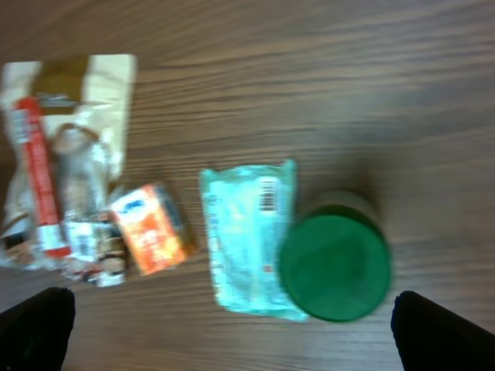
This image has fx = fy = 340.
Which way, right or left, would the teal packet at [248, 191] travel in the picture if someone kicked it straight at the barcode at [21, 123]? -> left
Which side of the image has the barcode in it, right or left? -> left
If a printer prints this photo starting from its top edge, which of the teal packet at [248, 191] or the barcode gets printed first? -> the barcode
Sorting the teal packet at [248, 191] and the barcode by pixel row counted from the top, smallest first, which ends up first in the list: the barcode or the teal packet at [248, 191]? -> the barcode
